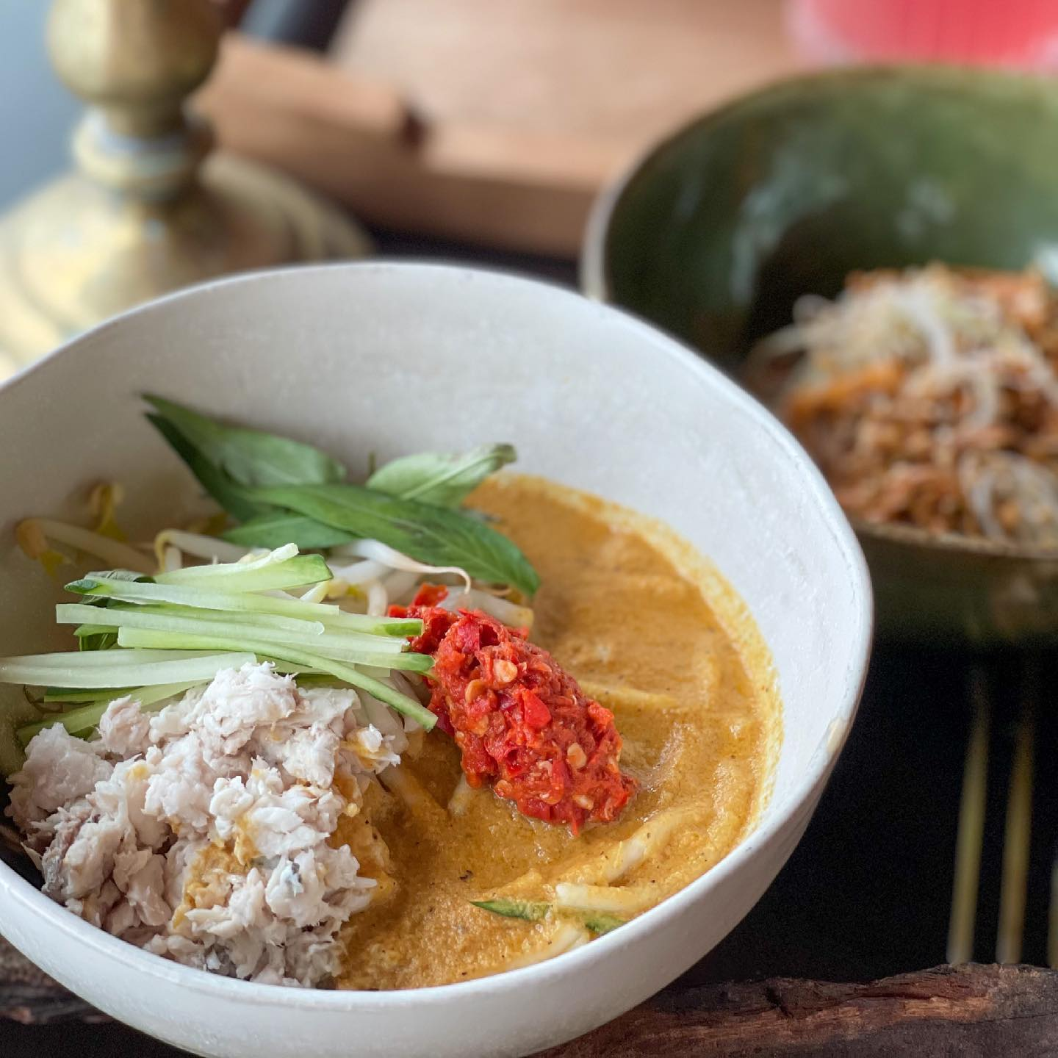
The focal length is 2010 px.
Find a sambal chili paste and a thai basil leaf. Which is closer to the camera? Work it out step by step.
Sambal chili paste: pixel (519, 716), depth ≈ 36.9 cm
Thai basil leaf: pixel (410, 529), depth ≈ 41.5 cm
Compare the depths: 36.9 < 41.5
Closer to the camera: sambal chili paste
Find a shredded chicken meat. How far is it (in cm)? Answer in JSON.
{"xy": [211, 822], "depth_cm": 35.0}
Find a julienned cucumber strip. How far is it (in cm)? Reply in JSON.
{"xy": [243, 605], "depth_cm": 37.9}
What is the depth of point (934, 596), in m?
0.457
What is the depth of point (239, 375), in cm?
43.7
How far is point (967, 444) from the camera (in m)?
0.544
